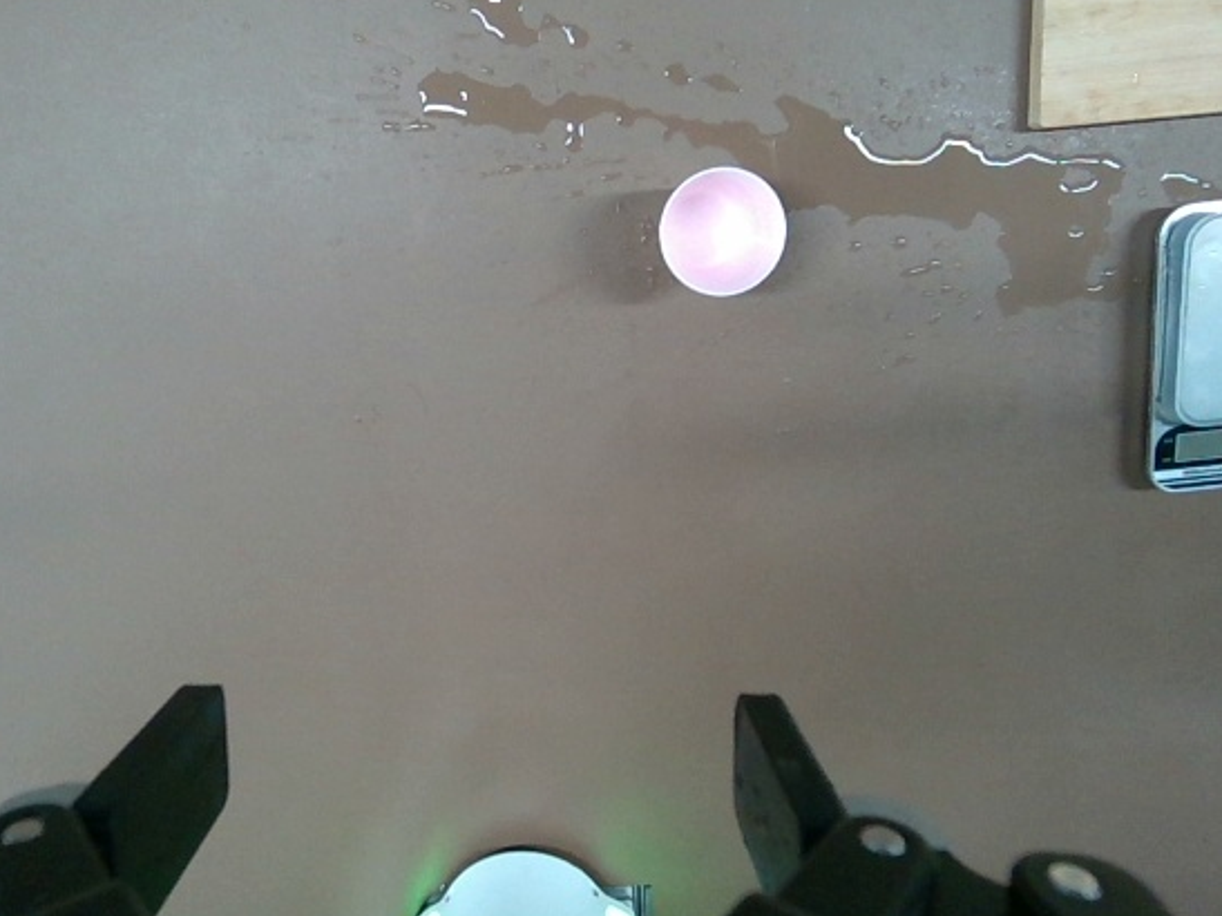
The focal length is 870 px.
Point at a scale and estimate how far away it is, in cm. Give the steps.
Position in the image: (1196, 349)
Opposite edges: (1195, 204), (1195, 490)
Size in pixels = 490 - 204 = 286 px
Physical size ≈ 20.3 cm
Distance from the camera = focal length × physical size / size in pixels = 870 × 20.3 / 286 = 61.8 cm
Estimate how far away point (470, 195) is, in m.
0.604
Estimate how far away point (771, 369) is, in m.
0.628
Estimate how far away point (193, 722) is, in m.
0.138
